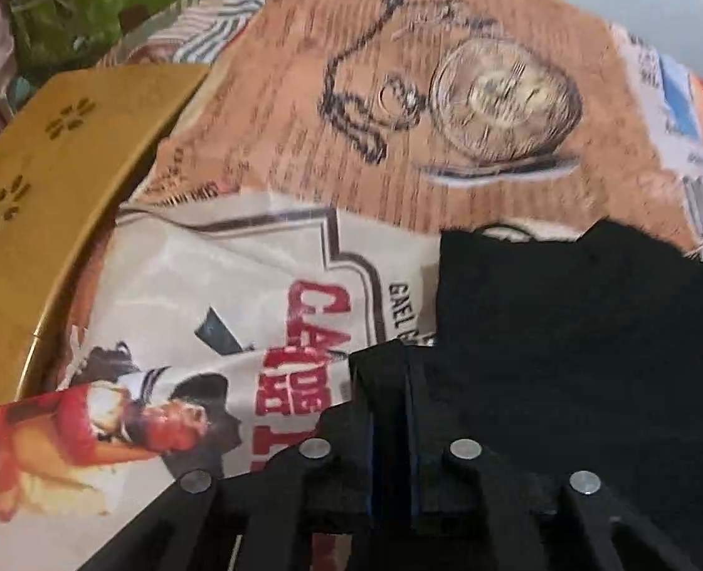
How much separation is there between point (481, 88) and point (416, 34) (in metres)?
0.08

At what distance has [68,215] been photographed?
28.2 centimetres

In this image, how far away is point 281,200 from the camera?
0.24 metres

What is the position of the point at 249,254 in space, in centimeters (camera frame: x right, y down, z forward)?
(-6.1, -1.9, 22.7)

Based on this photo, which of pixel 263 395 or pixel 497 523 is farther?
pixel 263 395

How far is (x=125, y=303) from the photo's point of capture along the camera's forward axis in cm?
19.6

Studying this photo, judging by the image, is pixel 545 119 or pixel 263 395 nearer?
pixel 263 395

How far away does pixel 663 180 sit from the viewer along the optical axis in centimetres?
22.3

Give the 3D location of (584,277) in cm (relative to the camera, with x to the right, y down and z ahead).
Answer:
(12.2, -0.4, 17.7)

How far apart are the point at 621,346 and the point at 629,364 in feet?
0.03

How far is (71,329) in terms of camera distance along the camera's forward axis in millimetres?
272

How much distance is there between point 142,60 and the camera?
438 mm

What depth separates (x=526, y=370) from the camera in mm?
156

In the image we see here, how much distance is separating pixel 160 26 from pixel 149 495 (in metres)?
0.71

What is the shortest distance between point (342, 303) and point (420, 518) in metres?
0.17

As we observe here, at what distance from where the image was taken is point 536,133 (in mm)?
259

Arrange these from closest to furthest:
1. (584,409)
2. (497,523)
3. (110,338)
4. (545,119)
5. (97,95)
1. (497,523)
2. (584,409)
3. (110,338)
4. (545,119)
5. (97,95)

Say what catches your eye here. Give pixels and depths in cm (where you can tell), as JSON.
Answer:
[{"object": "printed cloth", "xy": [439, 137], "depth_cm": 28.6}, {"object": "wooden folding board", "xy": [32, 225]}, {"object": "black garment", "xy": [640, 363], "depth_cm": 14.8}]
